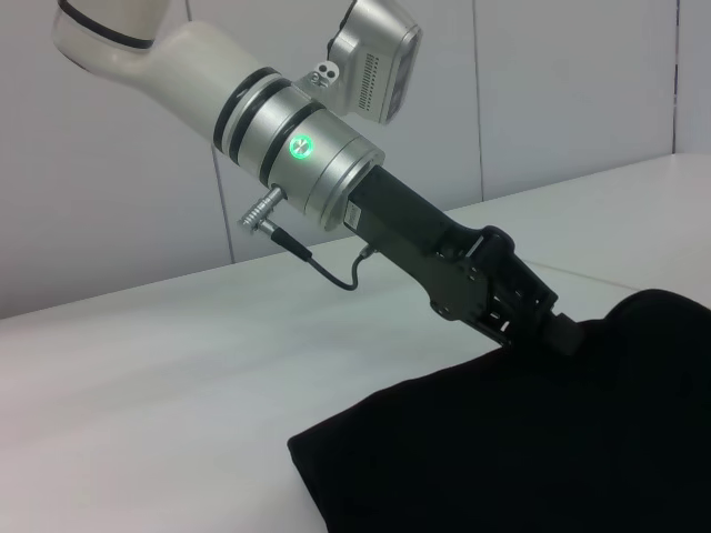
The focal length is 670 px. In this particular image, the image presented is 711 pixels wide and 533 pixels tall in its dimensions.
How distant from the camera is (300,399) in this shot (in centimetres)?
45.9

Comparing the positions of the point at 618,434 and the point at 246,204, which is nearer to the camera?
the point at 618,434

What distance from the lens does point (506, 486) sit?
34.0cm

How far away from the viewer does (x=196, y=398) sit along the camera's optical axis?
1.577 feet

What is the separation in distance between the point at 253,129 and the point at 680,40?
962mm

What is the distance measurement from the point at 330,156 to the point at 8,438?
0.942 ft

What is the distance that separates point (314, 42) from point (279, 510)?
2.128 feet

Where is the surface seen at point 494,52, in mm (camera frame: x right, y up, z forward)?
(190, 310, 974)

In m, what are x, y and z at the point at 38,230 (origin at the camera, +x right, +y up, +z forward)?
(-0.362, 0.042, 0.758)

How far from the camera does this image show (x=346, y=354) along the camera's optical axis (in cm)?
52.2

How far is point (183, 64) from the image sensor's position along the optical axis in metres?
0.423

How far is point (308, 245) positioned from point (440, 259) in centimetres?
51.5

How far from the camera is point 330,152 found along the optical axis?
418 millimetres

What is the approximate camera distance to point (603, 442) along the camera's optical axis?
363 millimetres

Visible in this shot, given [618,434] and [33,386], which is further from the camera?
[33,386]

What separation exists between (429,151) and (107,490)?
69.5 cm

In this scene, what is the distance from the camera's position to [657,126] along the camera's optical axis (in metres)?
1.157

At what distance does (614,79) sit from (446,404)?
852mm

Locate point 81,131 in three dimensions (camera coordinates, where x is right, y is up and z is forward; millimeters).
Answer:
(-312, 151, 754)

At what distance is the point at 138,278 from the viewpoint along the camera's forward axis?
2.681ft

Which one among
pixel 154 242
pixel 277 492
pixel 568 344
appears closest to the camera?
pixel 277 492

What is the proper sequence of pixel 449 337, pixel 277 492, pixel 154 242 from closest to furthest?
pixel 277 492, pixel 449 337, pixel 154 242

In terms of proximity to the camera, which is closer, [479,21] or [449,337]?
[449,337]
